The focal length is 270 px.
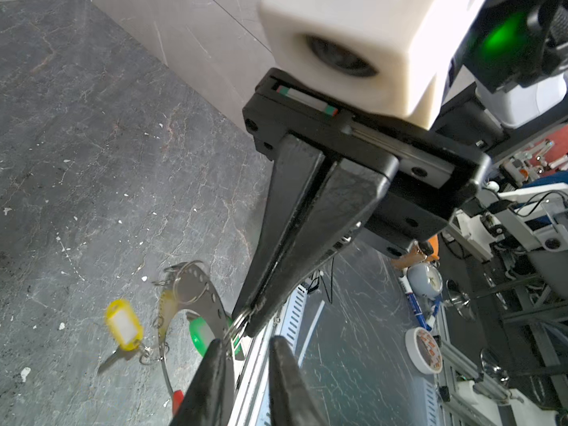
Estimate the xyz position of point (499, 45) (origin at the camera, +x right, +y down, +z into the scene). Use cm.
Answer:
(10.8, -7.9, 14.8)

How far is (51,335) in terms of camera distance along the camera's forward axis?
0.296 m

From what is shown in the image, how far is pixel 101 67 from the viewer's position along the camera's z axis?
1.734 ft

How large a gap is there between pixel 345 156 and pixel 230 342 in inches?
3.22

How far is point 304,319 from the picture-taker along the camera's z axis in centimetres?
54.4

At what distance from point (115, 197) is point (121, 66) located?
0.338 metres

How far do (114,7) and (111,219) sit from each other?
24.33 inches

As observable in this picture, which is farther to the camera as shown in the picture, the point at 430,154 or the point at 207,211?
the point at 207,211

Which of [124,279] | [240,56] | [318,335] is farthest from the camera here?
[240,56]

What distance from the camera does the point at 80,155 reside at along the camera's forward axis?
41.4cm

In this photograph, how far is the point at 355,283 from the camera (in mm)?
691

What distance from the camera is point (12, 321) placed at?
0.914 ft

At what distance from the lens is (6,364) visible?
26.2cm

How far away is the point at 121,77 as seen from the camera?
1.802 feet

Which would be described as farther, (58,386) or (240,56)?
(240,56)

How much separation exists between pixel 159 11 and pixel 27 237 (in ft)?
2.010

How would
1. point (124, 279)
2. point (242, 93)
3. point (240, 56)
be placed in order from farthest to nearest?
1. point (242, 93)
2. point (240, 56)
3. point (124, 279)

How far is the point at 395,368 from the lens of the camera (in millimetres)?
633

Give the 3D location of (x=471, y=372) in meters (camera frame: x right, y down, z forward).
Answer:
(0.463, 0.375, 0.768)

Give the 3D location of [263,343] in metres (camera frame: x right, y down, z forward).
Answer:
(-0.039, 0.206, 0.466)

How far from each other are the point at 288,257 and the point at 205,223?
0.428 metres

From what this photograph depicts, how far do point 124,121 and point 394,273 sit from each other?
0.779 meters

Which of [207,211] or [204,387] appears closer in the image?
[204,387]
